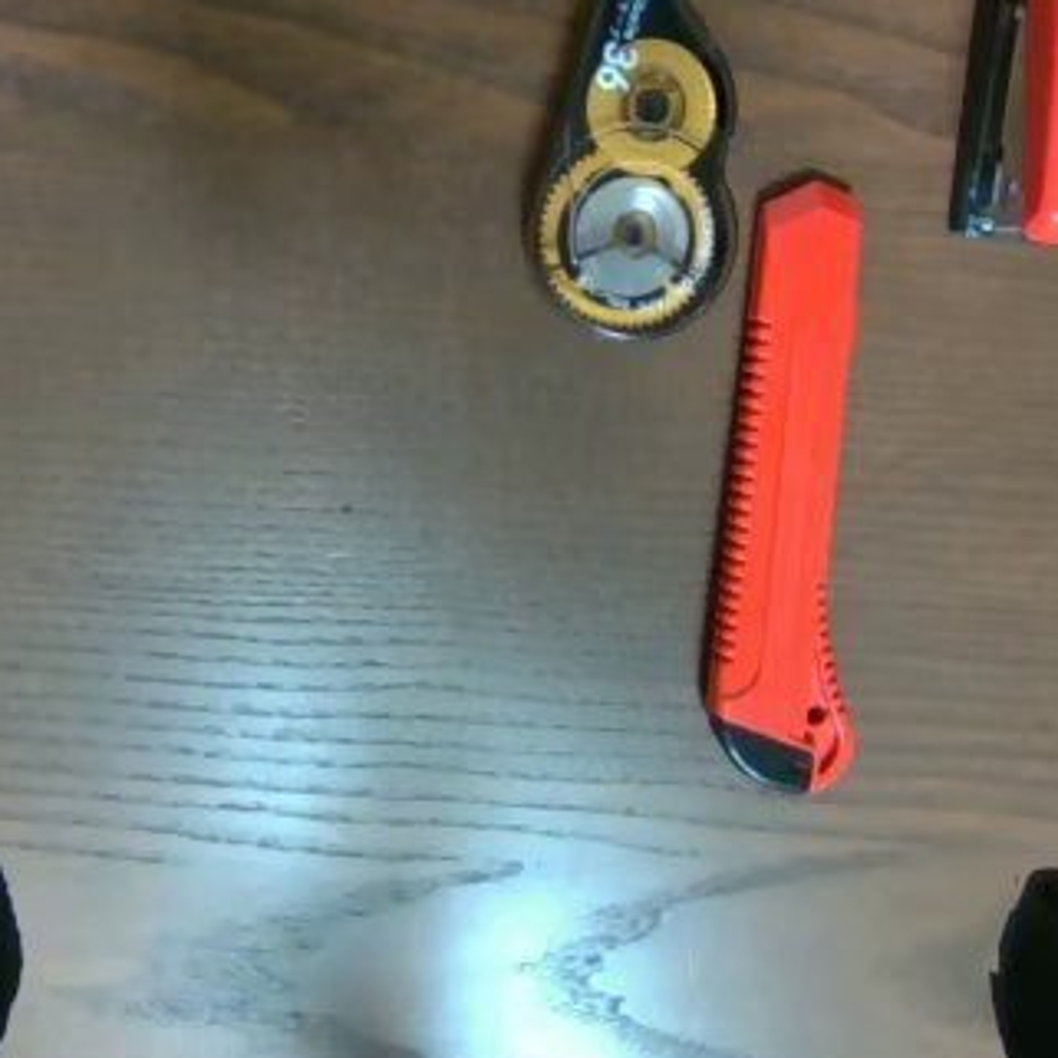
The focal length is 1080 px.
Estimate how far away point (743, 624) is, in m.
0.262
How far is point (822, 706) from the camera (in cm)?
26.8
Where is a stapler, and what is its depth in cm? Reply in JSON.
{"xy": [1046, 140], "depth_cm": 22.0}
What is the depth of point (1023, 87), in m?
0.227
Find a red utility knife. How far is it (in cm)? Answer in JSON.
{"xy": [776, 703], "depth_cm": 26.5}
